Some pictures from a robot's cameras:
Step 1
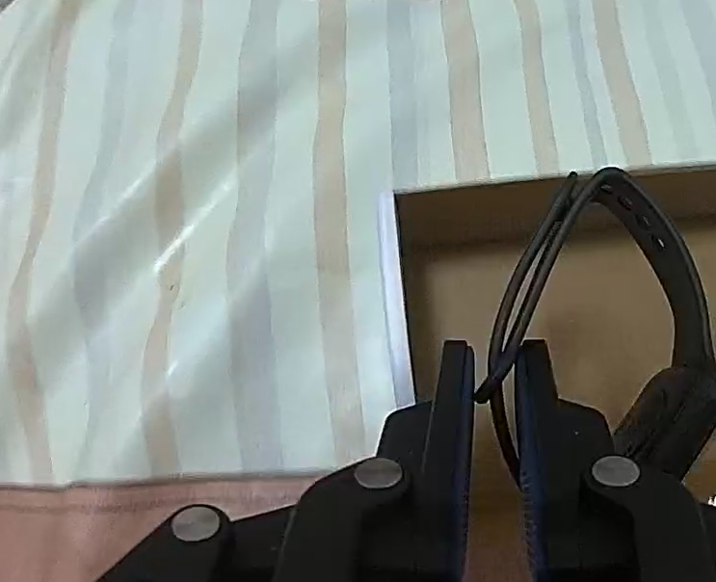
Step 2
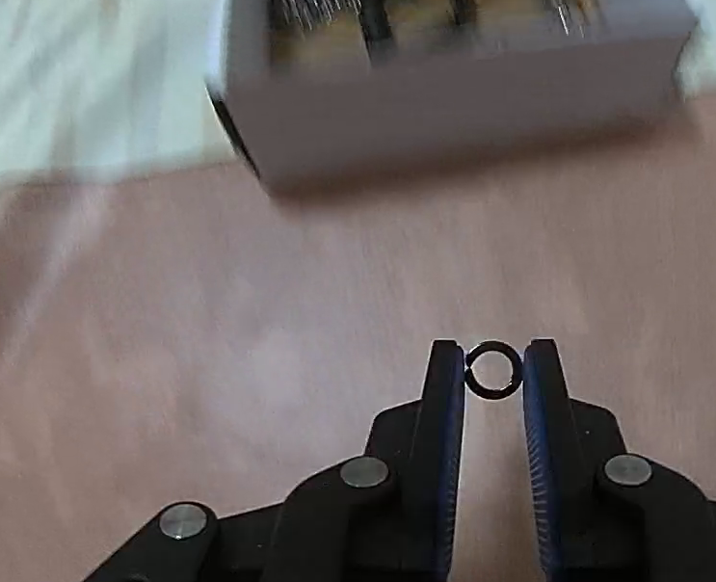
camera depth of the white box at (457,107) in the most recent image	21.0 centimeters
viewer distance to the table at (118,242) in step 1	25.7 centimeters
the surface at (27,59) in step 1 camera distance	28.1 centimeters
